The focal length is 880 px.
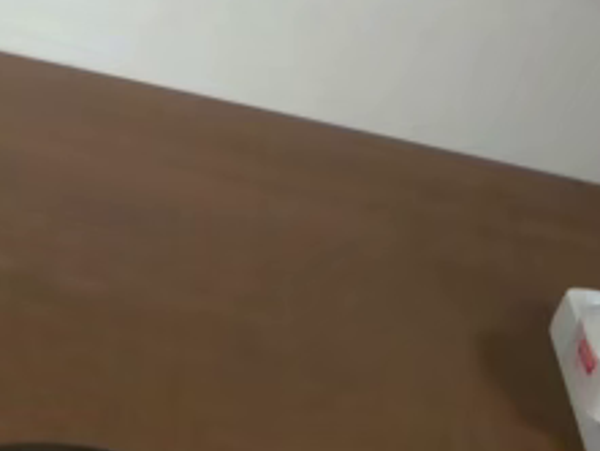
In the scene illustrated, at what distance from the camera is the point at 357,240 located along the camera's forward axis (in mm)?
507

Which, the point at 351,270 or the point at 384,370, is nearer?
the point at 384,370

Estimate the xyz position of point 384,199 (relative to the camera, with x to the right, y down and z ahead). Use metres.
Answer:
(0.048, -0.016, 0.557)

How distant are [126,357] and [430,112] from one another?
33.4cm

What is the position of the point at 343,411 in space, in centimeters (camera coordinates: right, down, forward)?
(1.6, 7.7, 38.3)

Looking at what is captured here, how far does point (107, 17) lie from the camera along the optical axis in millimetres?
600

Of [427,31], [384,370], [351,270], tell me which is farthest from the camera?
[427,31]

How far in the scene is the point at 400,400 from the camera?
0.398 meters

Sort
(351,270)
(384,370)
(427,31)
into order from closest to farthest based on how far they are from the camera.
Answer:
(384,370)
(351,270)
(427,31)

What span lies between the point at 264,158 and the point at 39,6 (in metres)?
0.198

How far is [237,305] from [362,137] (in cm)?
23.8

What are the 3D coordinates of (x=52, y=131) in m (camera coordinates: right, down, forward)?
(-0.152, -0.058, 0.528)

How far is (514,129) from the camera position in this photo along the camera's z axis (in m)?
0.637

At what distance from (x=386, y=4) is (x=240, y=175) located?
0.157 meters

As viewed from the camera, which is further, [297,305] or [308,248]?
[308,248]

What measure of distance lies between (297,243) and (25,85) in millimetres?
224

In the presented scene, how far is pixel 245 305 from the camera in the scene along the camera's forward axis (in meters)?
0.428

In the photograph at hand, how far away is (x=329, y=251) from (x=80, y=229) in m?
0.135

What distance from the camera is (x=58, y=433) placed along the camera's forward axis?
1.067 feet

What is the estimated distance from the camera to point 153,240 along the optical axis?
453mm

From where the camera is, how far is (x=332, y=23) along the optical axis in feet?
1.975

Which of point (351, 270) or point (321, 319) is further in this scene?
point (351, 270)

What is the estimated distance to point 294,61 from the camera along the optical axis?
615 mm
